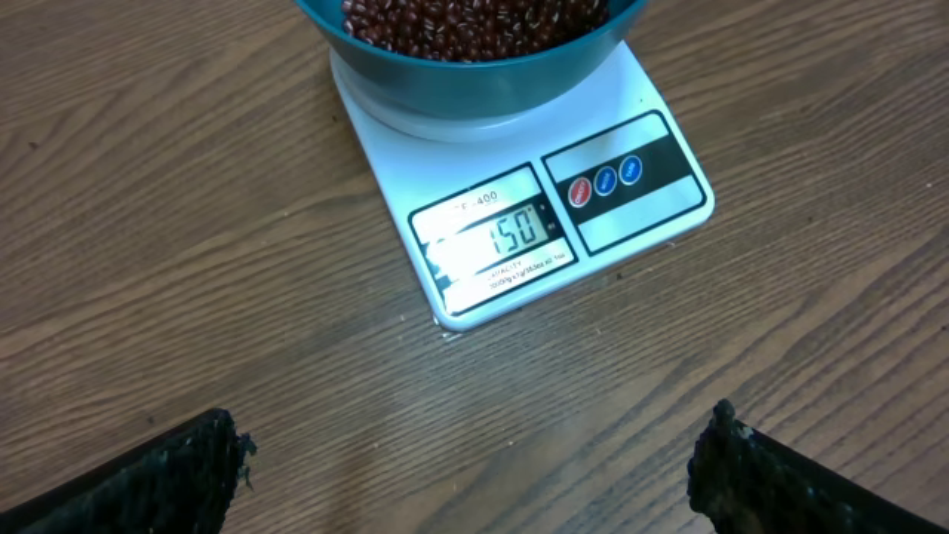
- Before grasping the blue bowl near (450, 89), what lateral and vertical alignment move is needed?
A) left: 0.4 in, then down: 2.1 in B) left: 0.4 in, then up: 2.1 in
- B
- The white scale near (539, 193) on the left side of the tool?
A) Yes B) No
- B
- What's the depth to the blue bowl?
A) 65.3 in B) 31.2 in C) 14.9 in D) 7.1 in
- D
